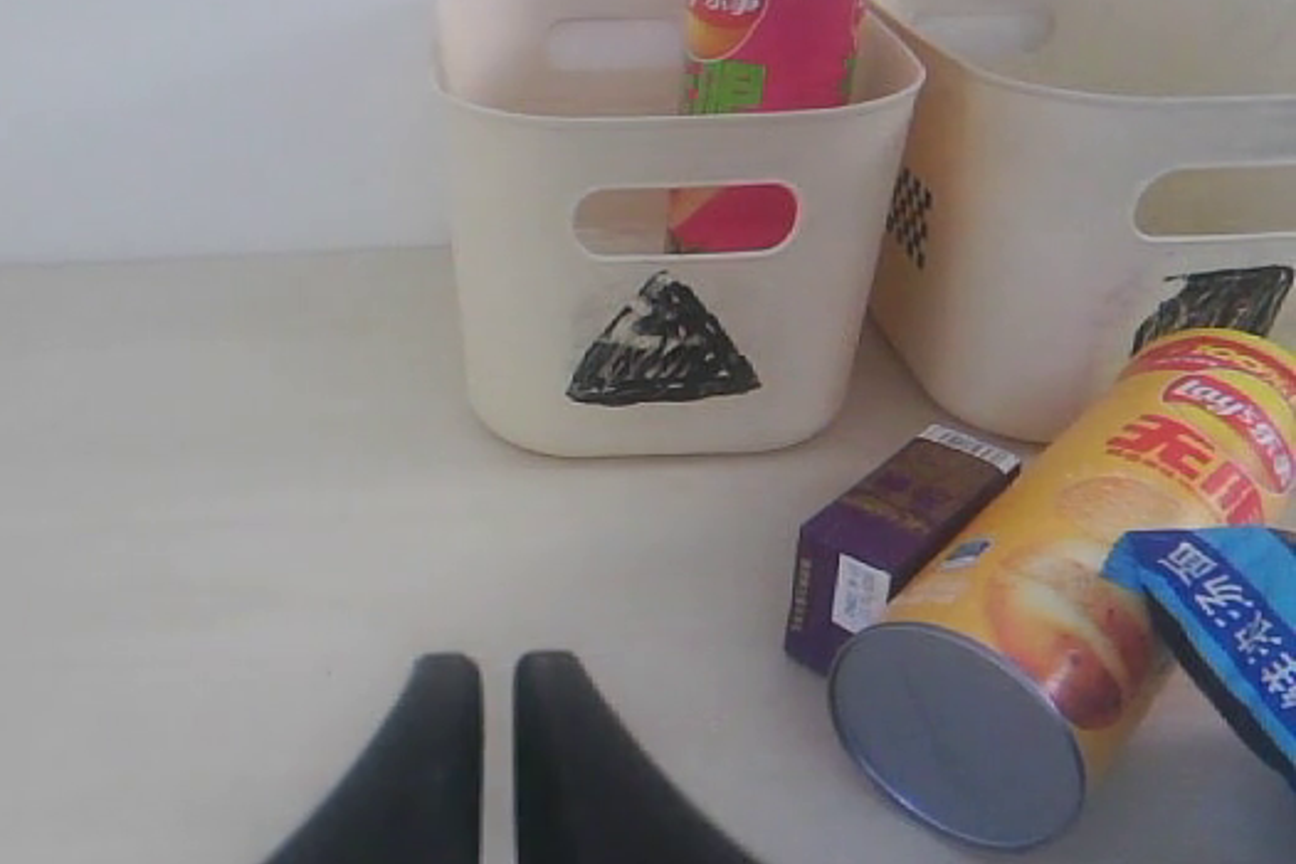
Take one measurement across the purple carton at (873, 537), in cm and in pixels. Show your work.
Actual size ≈ 9.3 cm
Edges: (785, 628), (973, 435)
Size in the image = √((973 − 785)² + (628 − 435)²) = 269 px
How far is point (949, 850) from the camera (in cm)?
33.2
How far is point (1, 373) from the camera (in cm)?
57.1
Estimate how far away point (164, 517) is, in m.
0.470
